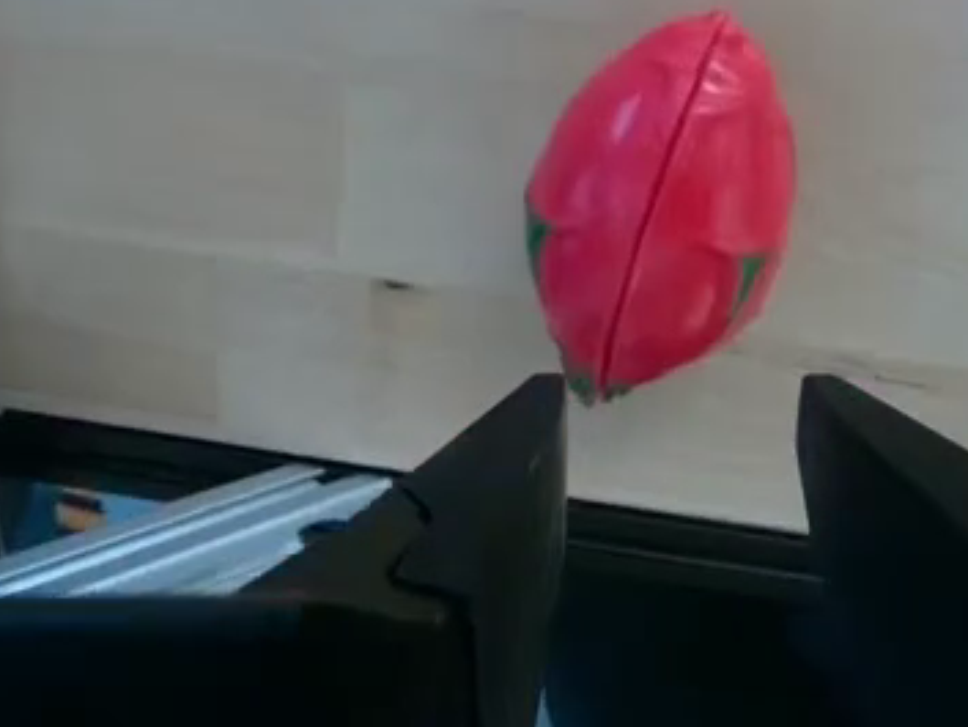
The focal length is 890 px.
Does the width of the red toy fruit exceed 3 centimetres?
yes
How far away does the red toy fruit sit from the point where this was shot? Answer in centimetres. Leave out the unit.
14
